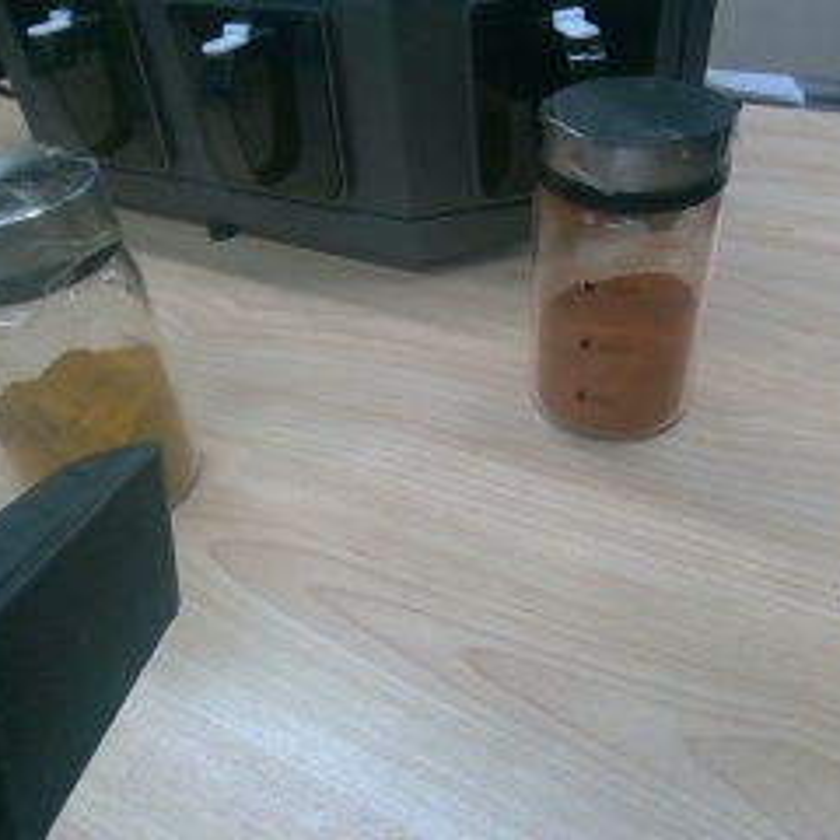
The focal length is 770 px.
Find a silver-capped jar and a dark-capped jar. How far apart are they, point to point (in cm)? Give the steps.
Silver-capped jar: at (40, 316), depth ≈ 19.6 cm
Dark-capped jar: at (628, 253), depth ≈ 21.7 cm
Gap across the image ≈ 15.8 cm
Depth gap = 21.7 - 19.6 = 2.1 cm
Total distance = sqrt(gap across the image^2 + depth gap^2) = sqrt(15.8^2 + 2.1^2) = 15.9 cm
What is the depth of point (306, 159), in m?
0.336
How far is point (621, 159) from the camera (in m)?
0.200
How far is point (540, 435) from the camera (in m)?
0.269
